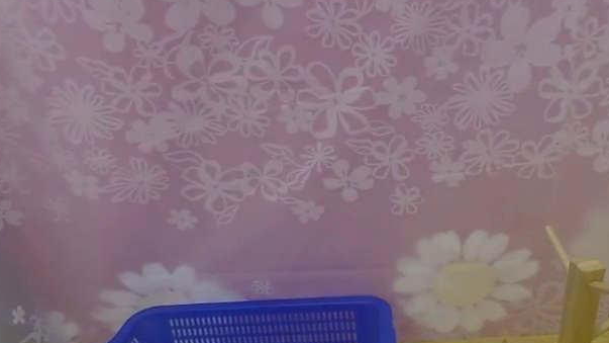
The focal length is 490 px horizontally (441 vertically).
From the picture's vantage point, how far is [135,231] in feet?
1.961

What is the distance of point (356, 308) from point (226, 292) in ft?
0.572

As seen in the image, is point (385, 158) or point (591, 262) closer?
point (591, 262)

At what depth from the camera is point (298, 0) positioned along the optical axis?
456mm

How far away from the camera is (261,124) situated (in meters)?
0.518

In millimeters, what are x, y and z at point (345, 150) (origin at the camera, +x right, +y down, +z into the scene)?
(44, -24, 517)

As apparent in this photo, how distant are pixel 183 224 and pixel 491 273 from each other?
38.5 cm

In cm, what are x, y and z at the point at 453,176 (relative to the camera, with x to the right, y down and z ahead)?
(16.4, 0.6, 52.1)

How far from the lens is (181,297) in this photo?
0.658m

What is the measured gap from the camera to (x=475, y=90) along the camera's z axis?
0.478 m

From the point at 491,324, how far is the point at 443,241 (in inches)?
6.80

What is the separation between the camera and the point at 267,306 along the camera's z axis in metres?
0.627

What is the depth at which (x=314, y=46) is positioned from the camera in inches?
18.66

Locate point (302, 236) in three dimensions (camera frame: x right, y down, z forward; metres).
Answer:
(-0.002, 0.086, 0.580)

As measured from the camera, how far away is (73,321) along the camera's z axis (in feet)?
2.291

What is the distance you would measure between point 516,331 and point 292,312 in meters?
0.306

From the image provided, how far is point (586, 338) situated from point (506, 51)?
307mm

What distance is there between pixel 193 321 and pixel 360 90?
0.409 m

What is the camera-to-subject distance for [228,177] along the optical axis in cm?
55.4
